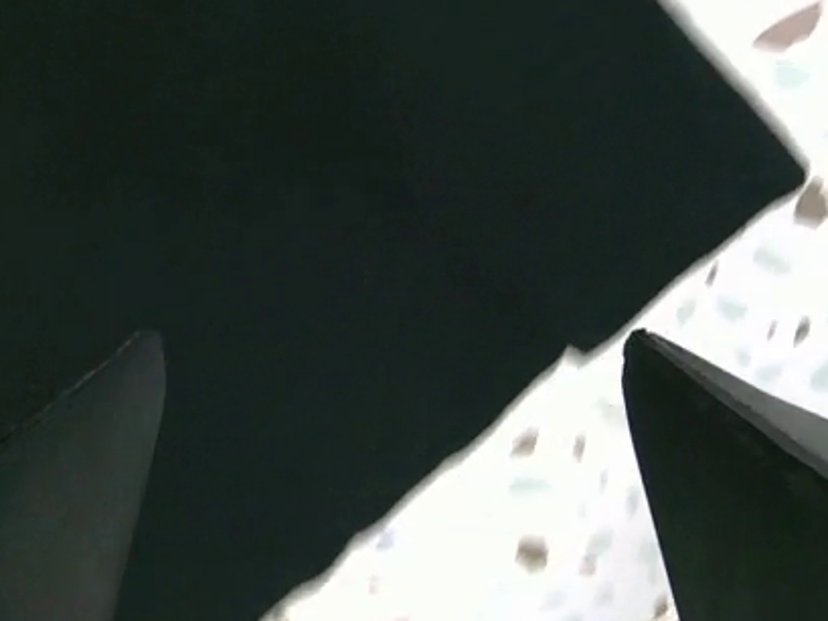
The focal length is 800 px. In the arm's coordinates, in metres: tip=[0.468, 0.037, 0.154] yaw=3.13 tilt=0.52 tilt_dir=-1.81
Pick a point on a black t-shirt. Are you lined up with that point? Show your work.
Black t-shirt: at (245, 59)
Where the gripper would land: (341, 151)
Gap right in the picture ≈ -0.032 m
Gap up in the picture ≈ 0.034 m
Picture right, in the arm's axes = (cos(yaw), sin(yaw)) = (cos(3.13), sin(3.13)) = (-1.000, 0.012)
Picture up, in the arm's axes = (-sin(yaw), cos(yaw)) = (-0.012, -1.000)
Move = gap right × picture right + gap up × picture up = -0.032 × (-1.000, 0.012) + 0.034 × (-0.012, -1.000) = (0.032, -0.034) m
New position = tip + move = (0.468, 0.037) + (0.032, -0.034) = (0.500, 0.003) m
Distance to move = √(0.032² + (-0.034)²) = 0.047 m
Lined up (within 0.02 m)? 0.047 ≥ 0.02, so no
